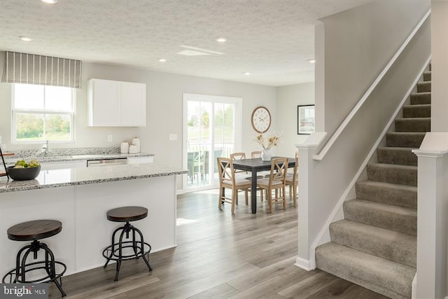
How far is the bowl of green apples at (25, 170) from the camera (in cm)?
277.5
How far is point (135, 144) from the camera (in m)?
5.781
